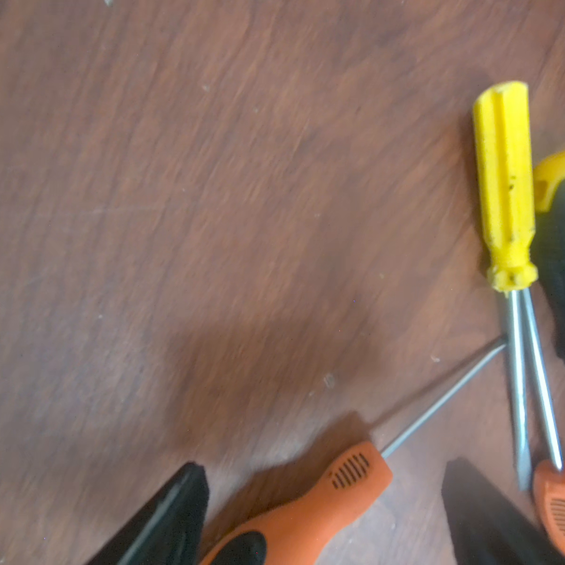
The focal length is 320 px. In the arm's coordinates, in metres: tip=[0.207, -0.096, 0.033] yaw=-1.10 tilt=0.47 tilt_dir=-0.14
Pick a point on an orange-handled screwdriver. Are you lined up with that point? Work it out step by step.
Orange-handled screwdriver: at (324, 503)
Spot straight below the gripper: (310, 426)
Offset right in the picture ≈ 0.001 m
Offset up in the picture ≈ -0.020 m
Picture right, in the arm's axes = (cos(yaw), sin(yaw)) = (cos(-1.10), sin(-1.10)) = (0.454, -0.891)
Picture up, in the arm's axes = (-sin(yaw), cos(yaw)) = (0.891, 0.454)
Move = offset right × picture right + offset up × picture up = 0.001 × (0.454, -0.891) + (-0.020) × (0.891, 0.454) = (-0.017, -0.010) m
Goal = tip + move = (0.207, -0.096) + (-0.017, -0.010) = (0.190, -0.106) m
Distance to move = √((-0.017)² + (-0.010)²) = 0.01972 m
Lined up (within 0.02 m)? 0.01972 < 0.02, so yes
